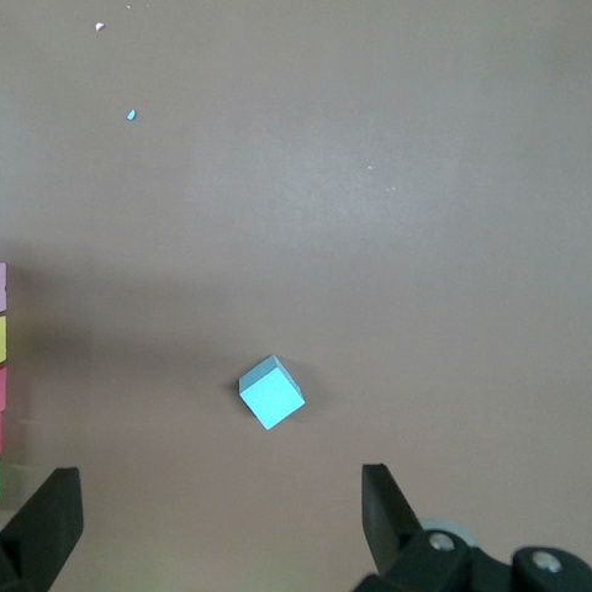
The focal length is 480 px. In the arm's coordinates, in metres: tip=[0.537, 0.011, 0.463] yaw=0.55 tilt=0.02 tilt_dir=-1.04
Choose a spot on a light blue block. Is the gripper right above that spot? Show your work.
Light blue block: pixel (271, 395)
Going straight down, the gripper lands at: (242, 294)
Gap right in the image ≈ 0.035 m
Gap up in the image ≈ -0.117 m
Image right, in the arm's axes = (cos(yaw), sin(yaw)) = (cos(0.55), sin(0.55)) = (0.853, 0.523)
Image up, in the arm's axes = (-sin(yaw), cos(yaw)) = (-0.523, 0.853)
Move = gap right × image right + gap up × image up = 0.035 × (0.853, 0.523) + (-0.117) × (-0.523, 0.853) = (0.091, -0.081) m
Goal = tip + move = (0.537, 0.011) + (0.091, -0.081) = (0.628, -0.070) m
Length of the move = √(0.091² + (-0.081)²) = 0.122 m
Lined up (within 0.02 m)? 0.122 ≥ 0.02, so no
